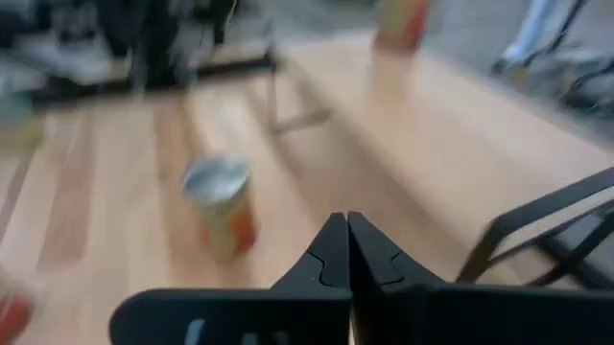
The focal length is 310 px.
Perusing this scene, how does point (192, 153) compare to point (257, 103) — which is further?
point (257, 103)

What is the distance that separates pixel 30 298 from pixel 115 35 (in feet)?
1.011

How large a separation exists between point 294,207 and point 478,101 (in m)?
0.254

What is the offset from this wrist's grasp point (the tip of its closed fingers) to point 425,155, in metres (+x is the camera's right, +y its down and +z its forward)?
(0.087, -0.033, 0.153)

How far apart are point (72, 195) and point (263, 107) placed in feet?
1.143

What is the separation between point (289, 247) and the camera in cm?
37.0

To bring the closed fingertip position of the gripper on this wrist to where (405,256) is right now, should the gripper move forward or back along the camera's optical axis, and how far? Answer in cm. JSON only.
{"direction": "back", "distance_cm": 3.7}

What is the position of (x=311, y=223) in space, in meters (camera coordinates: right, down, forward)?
(0.002, 0.065, 0.399)

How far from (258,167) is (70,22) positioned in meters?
0.289

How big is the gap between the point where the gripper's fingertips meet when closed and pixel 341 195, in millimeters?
331

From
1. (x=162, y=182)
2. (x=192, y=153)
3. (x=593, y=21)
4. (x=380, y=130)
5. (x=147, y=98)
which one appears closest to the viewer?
(x=380, y=130)

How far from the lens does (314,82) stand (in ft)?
1.217

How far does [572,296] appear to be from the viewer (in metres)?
0.035

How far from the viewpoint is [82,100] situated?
2.080 feet

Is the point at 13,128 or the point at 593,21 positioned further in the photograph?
the point at 593,21

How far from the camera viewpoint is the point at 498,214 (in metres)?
0.214

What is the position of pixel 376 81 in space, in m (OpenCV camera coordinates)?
(0.080, -0.109, 0.372)

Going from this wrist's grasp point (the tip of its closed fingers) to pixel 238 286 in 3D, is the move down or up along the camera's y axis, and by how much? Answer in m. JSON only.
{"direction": "down", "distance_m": 0.103}

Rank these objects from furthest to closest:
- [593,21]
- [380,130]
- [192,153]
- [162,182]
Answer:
[593,21] > [192,153] > [162,182] > [380,130]

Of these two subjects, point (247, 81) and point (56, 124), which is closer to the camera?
point (56, 124)

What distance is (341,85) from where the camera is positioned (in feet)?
1.194

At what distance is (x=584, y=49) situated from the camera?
2.778m

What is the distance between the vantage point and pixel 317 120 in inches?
23.22

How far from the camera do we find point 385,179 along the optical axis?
0.467 metres

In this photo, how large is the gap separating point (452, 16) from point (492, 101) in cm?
430.2

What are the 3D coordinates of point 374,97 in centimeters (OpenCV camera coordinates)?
(7.1, -8.4, 34.2)

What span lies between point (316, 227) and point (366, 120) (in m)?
0.158
